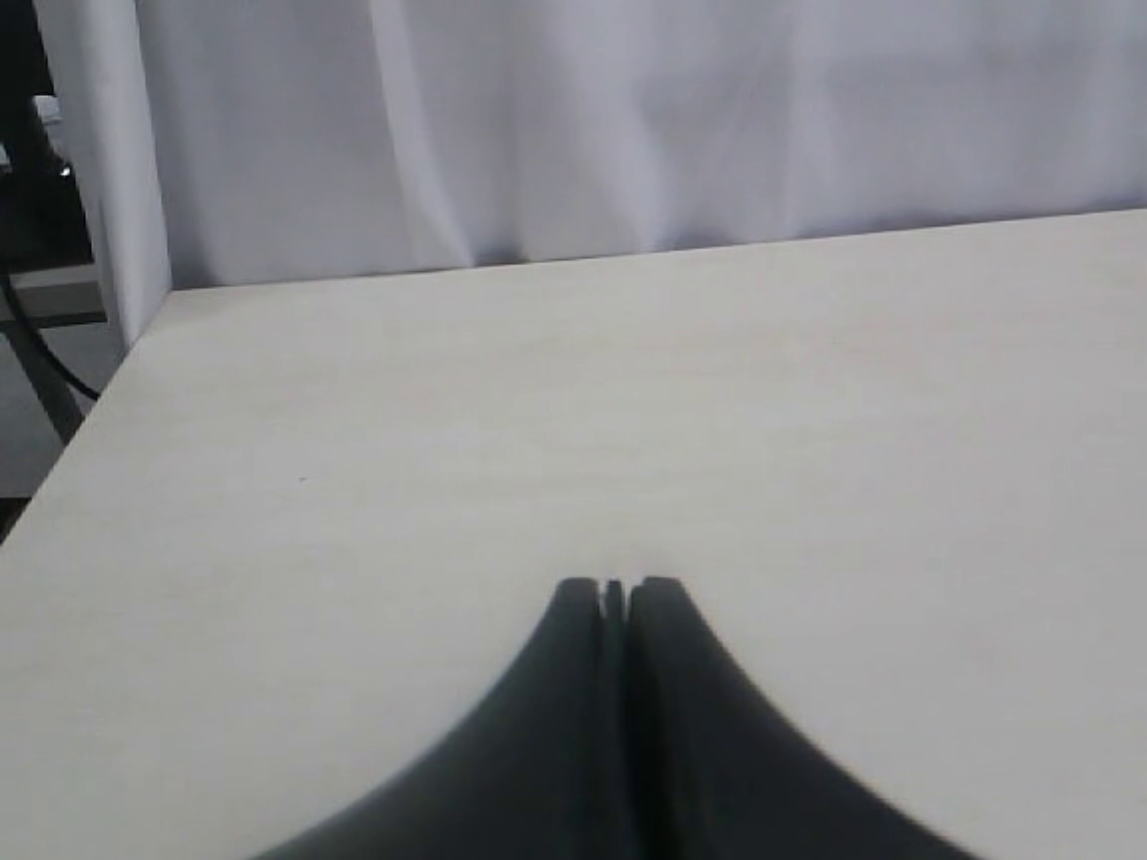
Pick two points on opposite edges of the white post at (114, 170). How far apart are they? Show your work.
True span ≈ 5.2 cm
Edges: (78, 178), (156, 161)
Span in pixels = √((156 − 78)² + (178 − 161)²) = 80 px
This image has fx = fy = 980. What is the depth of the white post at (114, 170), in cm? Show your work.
Distance from the camera = focal length × true span / span in pixels = 980 × 5.2 / 80 = 63.7 cm
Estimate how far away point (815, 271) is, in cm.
64.6
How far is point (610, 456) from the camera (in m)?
0.482
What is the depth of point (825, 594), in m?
0.393
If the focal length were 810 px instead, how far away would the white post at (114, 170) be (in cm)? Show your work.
Distance from the camera = focal length × true span / span in pixels = 810 × 5.2 / 80 = 52.6 cm
